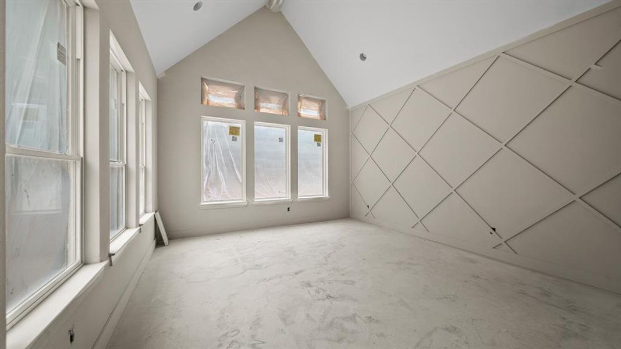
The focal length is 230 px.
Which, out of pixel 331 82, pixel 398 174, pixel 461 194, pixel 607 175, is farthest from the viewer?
pixel 331 82

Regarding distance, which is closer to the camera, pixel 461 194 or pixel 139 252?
pixel 139 252

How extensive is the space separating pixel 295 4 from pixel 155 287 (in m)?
4.73

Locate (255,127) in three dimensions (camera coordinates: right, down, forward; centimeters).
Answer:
(-105, -91, 444)

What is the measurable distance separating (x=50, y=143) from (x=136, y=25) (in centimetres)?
182

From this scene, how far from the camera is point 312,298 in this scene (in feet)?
6.53

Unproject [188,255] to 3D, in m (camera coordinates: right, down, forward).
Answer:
(-1.58, 1.06, 3.00)

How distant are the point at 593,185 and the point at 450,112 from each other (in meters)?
1.69

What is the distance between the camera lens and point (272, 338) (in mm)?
1521

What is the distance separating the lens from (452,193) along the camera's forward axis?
3398mm

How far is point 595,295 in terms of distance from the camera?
2.07 m

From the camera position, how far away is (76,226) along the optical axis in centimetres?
138

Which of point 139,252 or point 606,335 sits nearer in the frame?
point 606,335

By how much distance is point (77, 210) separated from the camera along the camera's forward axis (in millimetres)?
1383

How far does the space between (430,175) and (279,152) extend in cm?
277

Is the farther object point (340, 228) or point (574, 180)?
point (340, 228)

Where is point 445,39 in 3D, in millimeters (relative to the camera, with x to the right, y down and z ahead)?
(1843, -1839, 3148)

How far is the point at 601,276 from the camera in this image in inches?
85.8

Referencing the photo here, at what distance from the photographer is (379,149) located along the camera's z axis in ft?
15.0

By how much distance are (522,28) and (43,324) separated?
443 cm

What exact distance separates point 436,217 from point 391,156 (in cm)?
131

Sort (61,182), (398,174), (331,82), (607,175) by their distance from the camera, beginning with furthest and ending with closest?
(331,82)
(398,174)
(607,175)
(61,182)

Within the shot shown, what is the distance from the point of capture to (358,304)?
1897 millimetres
